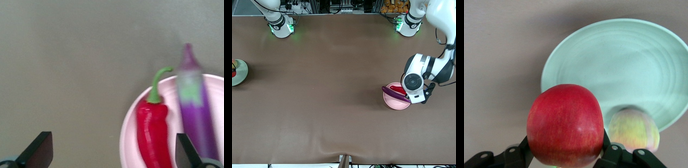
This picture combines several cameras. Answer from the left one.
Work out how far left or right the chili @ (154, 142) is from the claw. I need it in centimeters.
Right: 4.3 cm
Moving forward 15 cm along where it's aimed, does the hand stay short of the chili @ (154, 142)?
Nope
